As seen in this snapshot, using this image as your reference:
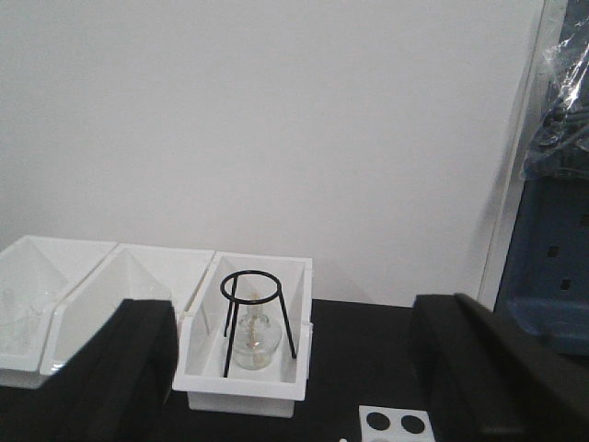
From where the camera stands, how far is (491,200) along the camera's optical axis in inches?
28.68

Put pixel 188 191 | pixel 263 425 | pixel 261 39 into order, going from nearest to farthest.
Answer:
pixel 263 425 < pixel 261 39 < pixel 188 191

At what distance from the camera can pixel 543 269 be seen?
0.731m

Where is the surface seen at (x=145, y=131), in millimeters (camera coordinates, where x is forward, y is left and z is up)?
(731, 240, 124)

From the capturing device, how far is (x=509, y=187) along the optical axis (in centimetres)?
70.9

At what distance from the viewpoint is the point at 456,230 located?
2.465 ft

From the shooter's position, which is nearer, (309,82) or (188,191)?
(309,82)

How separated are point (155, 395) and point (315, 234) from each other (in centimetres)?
67.9

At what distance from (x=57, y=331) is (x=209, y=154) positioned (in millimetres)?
334

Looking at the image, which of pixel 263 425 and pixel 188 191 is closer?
pixel 263 425

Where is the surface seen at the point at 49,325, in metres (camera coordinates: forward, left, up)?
(0.561, 0.303, -0.144)

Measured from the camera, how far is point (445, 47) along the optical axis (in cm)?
65.3

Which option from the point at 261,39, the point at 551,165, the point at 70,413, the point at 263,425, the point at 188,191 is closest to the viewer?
the point at 70,413

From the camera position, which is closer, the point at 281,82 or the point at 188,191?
the point at 281,82

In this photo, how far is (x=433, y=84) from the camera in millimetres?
672

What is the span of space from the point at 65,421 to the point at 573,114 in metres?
0.674

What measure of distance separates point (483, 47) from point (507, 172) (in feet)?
0.634

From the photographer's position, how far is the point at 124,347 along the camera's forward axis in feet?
0.301

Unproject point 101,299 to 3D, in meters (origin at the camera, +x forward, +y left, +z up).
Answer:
(0.657, 0.279, -0.132)

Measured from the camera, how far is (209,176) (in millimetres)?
750

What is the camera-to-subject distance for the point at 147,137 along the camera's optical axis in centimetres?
73.4

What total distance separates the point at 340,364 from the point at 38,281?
0.498 metres

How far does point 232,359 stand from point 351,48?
0.479 meters
